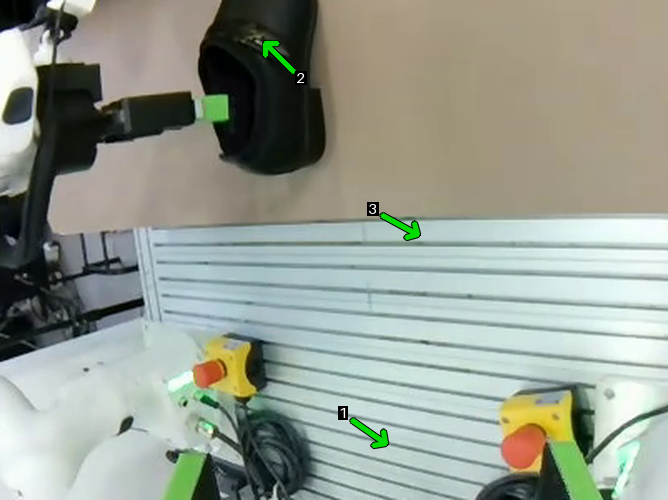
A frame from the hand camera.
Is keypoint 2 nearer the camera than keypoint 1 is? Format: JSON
{"answer": true}
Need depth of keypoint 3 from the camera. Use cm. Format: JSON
{"answer_cm": 69.6}
